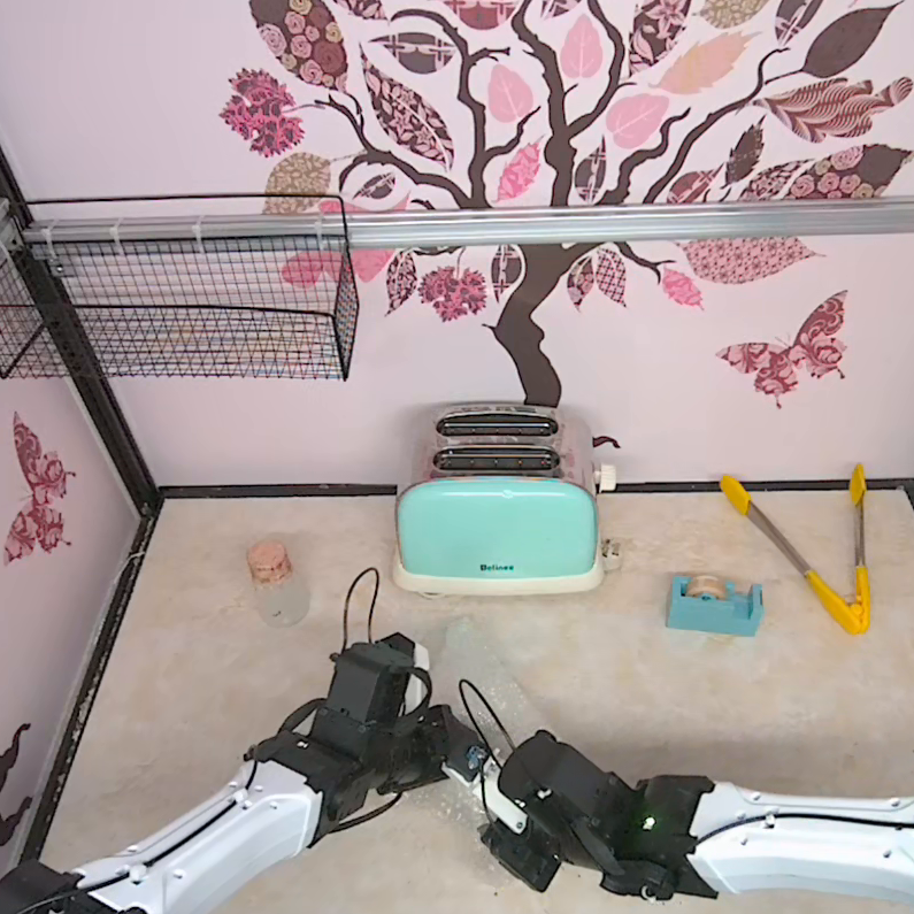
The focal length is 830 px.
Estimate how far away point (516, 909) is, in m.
0.850
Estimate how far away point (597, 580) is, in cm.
109.9
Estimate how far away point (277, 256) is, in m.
0.932
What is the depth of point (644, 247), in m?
1.003
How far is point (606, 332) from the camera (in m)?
1.088
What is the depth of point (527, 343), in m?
1.104
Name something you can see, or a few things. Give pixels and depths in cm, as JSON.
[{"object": "black wire basket", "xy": [68, 297], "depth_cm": 100.4}, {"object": "yellow metal kitchen tongs", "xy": [855, 613], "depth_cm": 106.2}, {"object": "mint green toaster", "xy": [507, 501], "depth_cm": 99.1}, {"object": "small pink lidded jar", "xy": [282, 600], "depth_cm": 106.8}]
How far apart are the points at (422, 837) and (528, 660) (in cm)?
25.6
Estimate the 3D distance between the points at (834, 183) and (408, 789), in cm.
80.6
